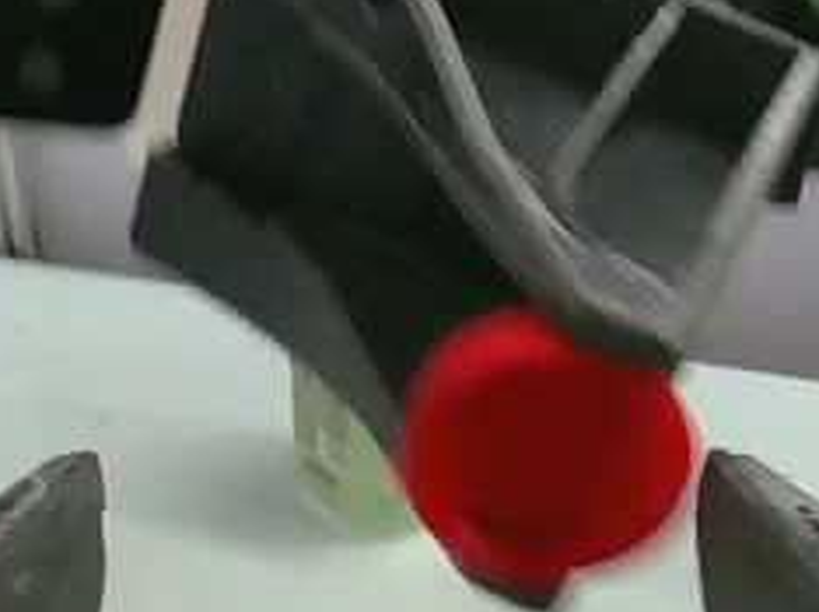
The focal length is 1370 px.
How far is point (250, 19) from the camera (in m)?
0.233
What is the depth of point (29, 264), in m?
1.013
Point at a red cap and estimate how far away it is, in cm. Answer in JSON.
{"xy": [551, 452], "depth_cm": 15.1}
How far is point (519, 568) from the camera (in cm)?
15.5
